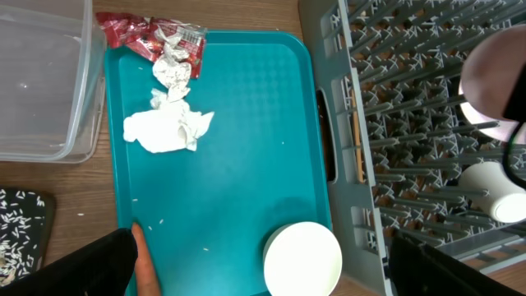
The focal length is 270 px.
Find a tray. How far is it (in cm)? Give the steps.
Location: (225, 191)
Endpoints: (114, 177), (321, 152)
Apparent size = sqrt((321 - 114)**2 + (177 - 152)**2) = 209 px
Physical size ~ 30.1 cm
Depth = focal length * physical size / apparent size = 270 * 30.1 / 209 = 38.9 cm
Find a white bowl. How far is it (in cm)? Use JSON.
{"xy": [302, 252], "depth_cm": 37.3}
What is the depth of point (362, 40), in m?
0.41
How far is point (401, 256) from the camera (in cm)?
8.8
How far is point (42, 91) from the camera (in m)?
0.34
